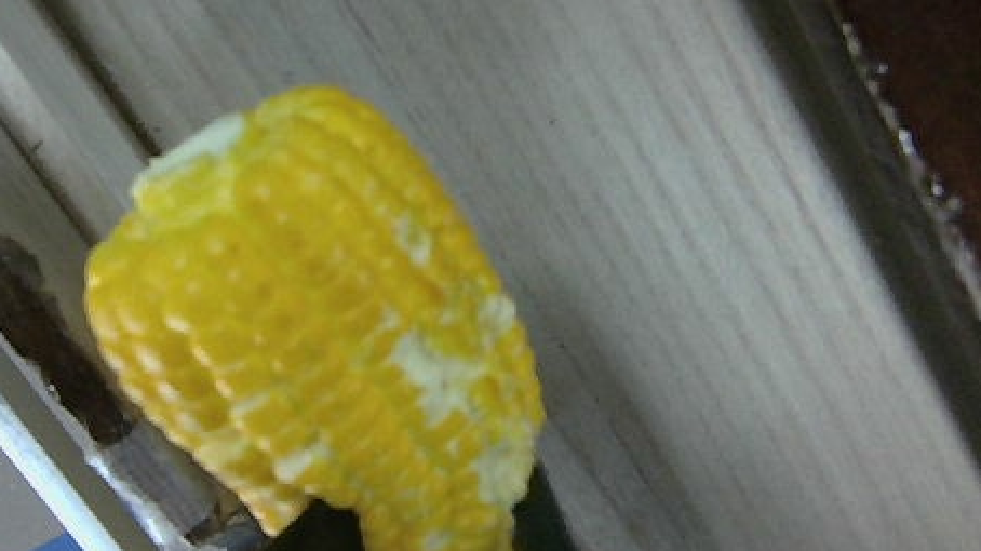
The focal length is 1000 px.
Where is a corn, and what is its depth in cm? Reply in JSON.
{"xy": [299, 305], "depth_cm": 13.2}
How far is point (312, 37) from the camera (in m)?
0.219
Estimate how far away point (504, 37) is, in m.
0.221
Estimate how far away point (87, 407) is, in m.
0.162
